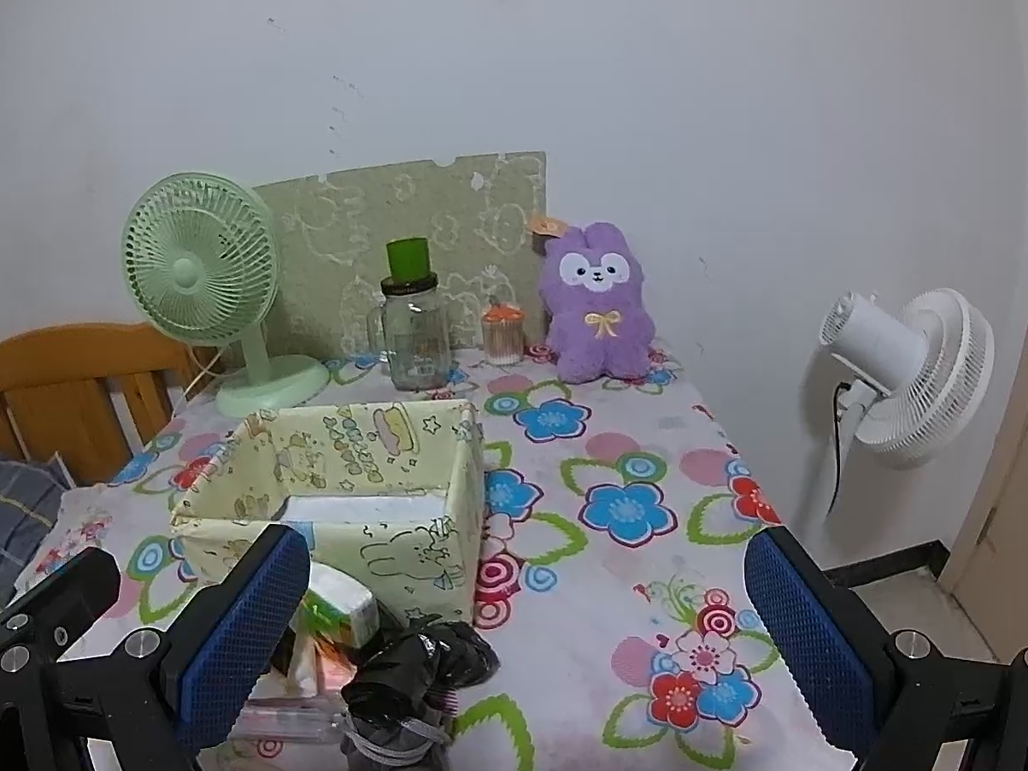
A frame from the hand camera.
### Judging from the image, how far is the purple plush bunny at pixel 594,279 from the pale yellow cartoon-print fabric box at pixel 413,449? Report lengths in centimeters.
approximately 34.8 cm

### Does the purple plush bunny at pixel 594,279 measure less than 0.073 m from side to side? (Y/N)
N

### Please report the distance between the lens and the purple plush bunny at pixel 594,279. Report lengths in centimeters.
approximately 65.9 cm

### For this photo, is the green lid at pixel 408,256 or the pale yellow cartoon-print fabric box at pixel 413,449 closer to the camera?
the pale yellow cartoon-print fabric box

